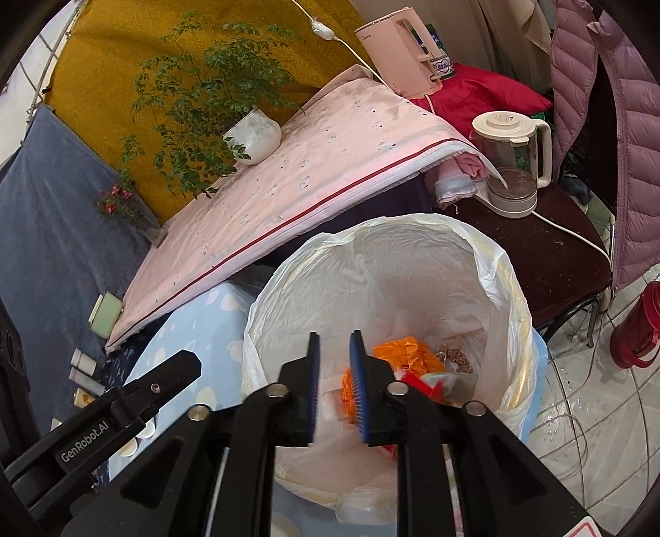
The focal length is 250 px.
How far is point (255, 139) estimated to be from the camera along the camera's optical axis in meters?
0.591

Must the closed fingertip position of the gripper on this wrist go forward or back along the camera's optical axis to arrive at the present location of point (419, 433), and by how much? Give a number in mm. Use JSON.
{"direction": "back", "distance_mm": 72}

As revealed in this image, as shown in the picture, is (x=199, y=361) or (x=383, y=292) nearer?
(x=199, y=361)

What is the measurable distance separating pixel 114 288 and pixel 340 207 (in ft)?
4.073

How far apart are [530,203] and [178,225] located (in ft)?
3.920

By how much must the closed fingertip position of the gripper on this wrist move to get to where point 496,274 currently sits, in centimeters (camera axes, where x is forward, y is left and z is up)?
(1.8, -11.0, 3.9)

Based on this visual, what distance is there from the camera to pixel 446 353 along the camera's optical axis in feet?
1.155

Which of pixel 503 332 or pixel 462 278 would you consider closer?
pixel 503 332

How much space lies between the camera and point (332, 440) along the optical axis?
0.735ft

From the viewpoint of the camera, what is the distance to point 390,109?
388mm

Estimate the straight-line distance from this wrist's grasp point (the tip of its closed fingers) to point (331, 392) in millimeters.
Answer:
200

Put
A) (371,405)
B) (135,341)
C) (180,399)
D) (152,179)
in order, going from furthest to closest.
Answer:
(152,179), (135,341), (180,399), (371,405)

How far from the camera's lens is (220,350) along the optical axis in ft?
0.980

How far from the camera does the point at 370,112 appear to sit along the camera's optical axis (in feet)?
1.434

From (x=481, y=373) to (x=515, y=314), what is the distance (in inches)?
3.98

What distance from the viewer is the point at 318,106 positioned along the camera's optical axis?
702 mm

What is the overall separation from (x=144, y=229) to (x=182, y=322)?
87.6cm

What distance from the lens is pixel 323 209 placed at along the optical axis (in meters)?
0.310

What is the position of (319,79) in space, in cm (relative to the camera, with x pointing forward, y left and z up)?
(65.9, 4.0, 65.5)

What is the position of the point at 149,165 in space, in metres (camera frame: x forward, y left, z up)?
(0.840, 0.809, 0.501)

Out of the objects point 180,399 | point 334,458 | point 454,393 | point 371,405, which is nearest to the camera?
point 371,405

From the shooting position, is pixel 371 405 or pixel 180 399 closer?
pixel 371 405

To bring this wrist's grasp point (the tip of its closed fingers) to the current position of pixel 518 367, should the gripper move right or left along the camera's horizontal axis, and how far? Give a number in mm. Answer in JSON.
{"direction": "right", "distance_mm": 100}

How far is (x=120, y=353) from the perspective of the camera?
77.2 centimetres

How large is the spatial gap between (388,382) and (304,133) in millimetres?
651

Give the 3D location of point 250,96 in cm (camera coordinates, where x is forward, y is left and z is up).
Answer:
(45.7, 18.6, 41.7)

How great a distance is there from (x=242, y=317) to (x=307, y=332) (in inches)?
4.40
